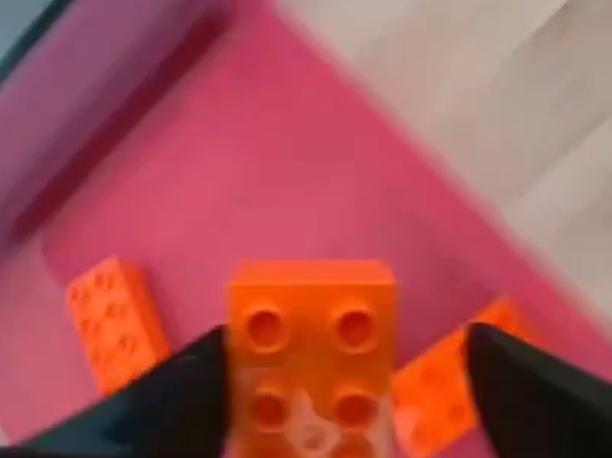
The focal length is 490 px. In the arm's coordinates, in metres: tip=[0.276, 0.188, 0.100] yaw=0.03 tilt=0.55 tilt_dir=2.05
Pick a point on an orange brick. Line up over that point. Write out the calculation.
Orange brick: at (309, 388)
Going straight down, the gripper lands at: (354, 355)
Offset right in the image ≈ -0.006 m
Offset up in the image ≈ -0.006 m
Image right, in the arm's axes = (cos(yaw), sin(yaw)) = (cos(0.03), sin(0.03)) = (1.000, 0.030)
Image up, in the arm's axes = (-sin(yaw), cos(yaw)) = (-0.030, 1.000)
Move = offset right × image right + offset up × image up = -0.006 × (1.000, 0.030) + (-0.006) × (-0.030, 1.000) = (-0.006, -0.006) m
Target = tip + move = (0.276, 0.188) + (-0.006, -0.006) = (0.270, 0.182) m
Distance to move = √((-0.006)² + (-0.006)²) = 0.008 m
Lined up before the move (within 0.02 m)? 0.008 < 0.02, so yes
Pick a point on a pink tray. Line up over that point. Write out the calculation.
Pink tray: at (274, 172)
Going straight down, the gripper lands at: (354, 355)
Offset right in the image ≈ -0.056 m
Offset up in the image ≈ 0.085 m
Image right, in the arm's axes = (cos(yaw), sin(yaw)) = (cos(0.03), sin(0.03)) = (1.000, 0.030)
Image up, in the arm's axes = (-sin(yaw), cos(yaw)) = (-0.030, 1.000)
Move = offset right × image right + offset up × image up = -0.056 × (1.000, 0.030) + 0.085 × (-0.030, 1.000) = (-0.059, 0.083) m
Target = tip + move = (0.276, 0.188) + (-0.059, 0.083) = (0.217, 0.271) m
Distance to move = √((-0.059)² + 0.083²) = 0.102 m
Lined up before the move (within 0.02 m)? 0.102 ≥ 0.02, so no
